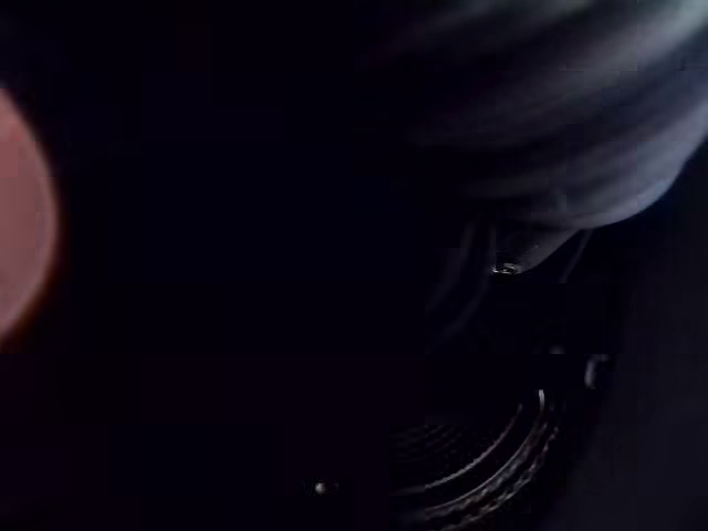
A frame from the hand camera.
I want to know how far pixel x=687, y=478 is from pixel x=453, y=115. Give it in inches. Reply in plain English.
A string stretched from pixel x=687, y=478 to pixel x=453, y=115 would measure 6.3 inches.
Depth-wise, which is further back, pixel x=32, y=95 or pixel x=687, y=478? Reply in plain English.
Of the two, pixel x=32, y=95 and pixel x=687, y=478, the farther is pixel x=687, y=478.
What's the camera's distance to pixel x=664, y=263? Give it in inches. Reply in plain English.
Pixel x=664, y=263 appears at a camera distance of 4.2 inches.
How far is pixel x=667, y=392 from where the picture was taken? Give it in inches. Reply in plain English.
The distance from the camera to pixel x=667, y=392 is 3.9 inches.
How do pixel x=618, y=356 and pixel x=453, y=115 compare, which is closer to the camera? Reply in plain English.
Of the two, pixel x=618, y=356 and pixel x=453, y=115, the one nearest the camera is pixel x=453, y=115.
